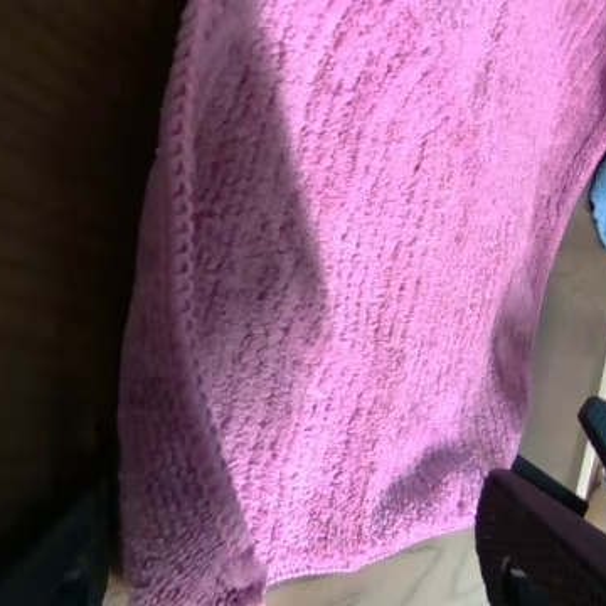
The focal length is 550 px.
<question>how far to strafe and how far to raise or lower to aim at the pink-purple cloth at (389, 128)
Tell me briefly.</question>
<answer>3.0 cm right and 4.9 cm up, roughly.</answer>
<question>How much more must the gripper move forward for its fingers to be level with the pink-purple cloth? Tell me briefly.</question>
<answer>8.5 cm forward.</answer>
